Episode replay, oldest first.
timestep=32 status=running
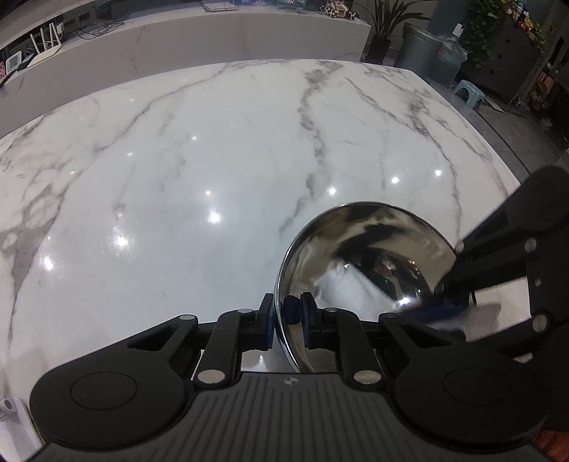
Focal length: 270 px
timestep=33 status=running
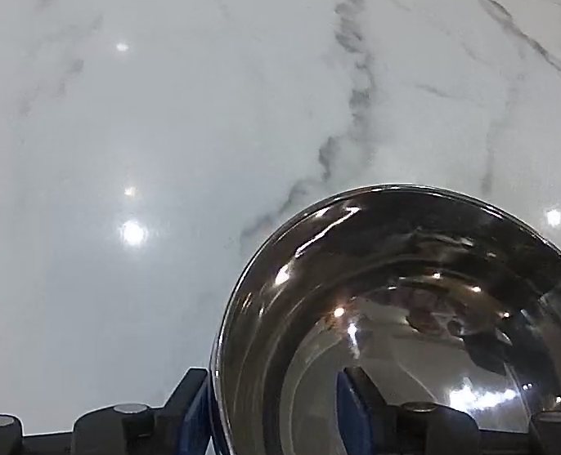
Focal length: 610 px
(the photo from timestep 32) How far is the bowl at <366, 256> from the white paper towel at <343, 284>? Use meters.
~0.028 m
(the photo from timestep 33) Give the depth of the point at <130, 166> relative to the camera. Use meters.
It's roughly 0.249 m from the lens.
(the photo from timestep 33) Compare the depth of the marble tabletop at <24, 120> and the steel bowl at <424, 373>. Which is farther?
Looks like the marble tabletop.
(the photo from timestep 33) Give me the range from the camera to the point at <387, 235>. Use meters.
Looks like 0.177 m.
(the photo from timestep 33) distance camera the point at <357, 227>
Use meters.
Its depth is about 0.171 m.
